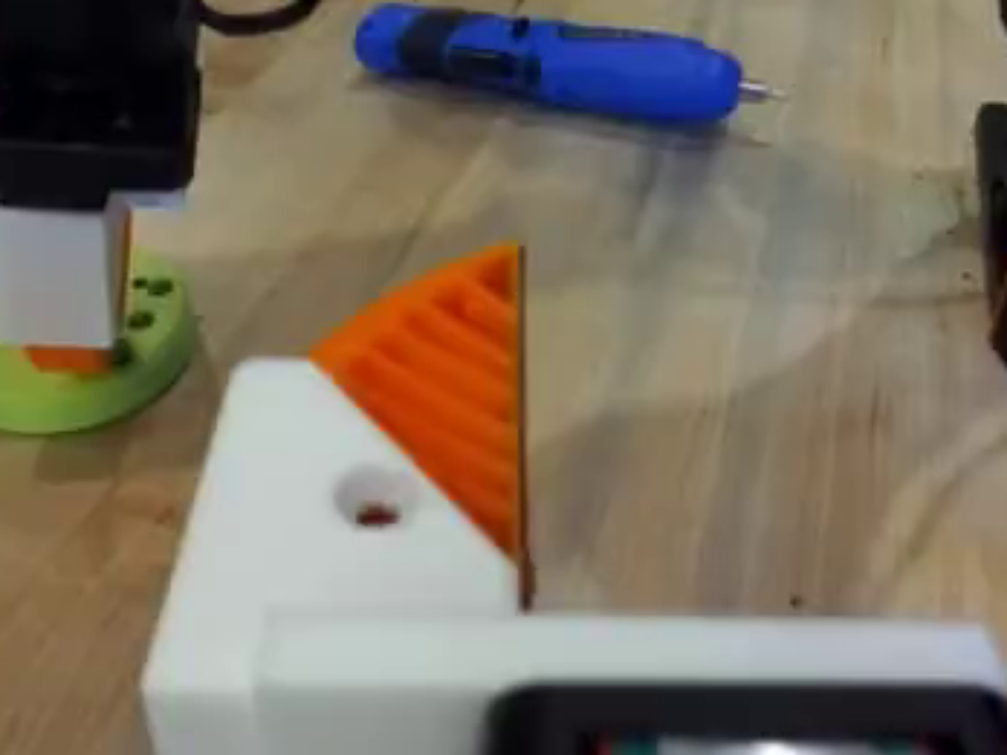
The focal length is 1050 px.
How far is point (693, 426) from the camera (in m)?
0.39
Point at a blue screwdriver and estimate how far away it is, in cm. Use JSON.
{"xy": [548, 59], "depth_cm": 53.9}
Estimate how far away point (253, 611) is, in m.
0.12
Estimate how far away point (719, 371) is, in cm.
41.0
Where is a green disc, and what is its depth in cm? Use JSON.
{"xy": [33, 400], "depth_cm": 35.7}
